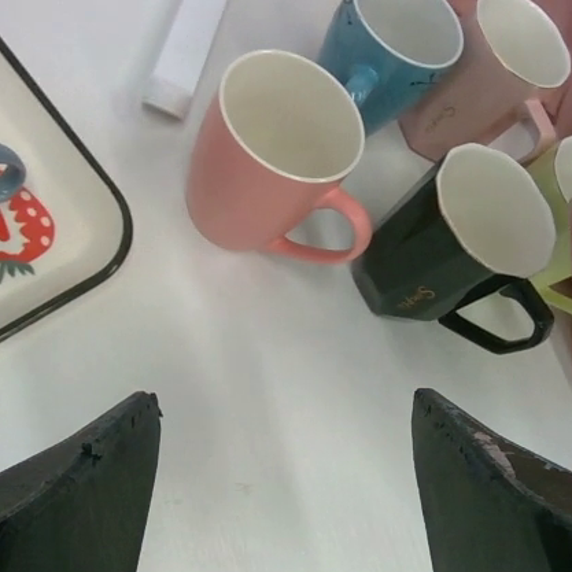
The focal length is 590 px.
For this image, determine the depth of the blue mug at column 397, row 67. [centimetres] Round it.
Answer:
36 centimetres.
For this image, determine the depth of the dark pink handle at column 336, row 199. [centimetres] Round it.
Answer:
31 centimetres.
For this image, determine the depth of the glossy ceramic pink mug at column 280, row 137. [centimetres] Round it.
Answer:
35 centimetres.
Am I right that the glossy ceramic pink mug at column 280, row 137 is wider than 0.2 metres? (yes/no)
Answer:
No.
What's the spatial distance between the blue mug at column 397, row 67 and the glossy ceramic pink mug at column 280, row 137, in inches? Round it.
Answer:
roughly 3 inches
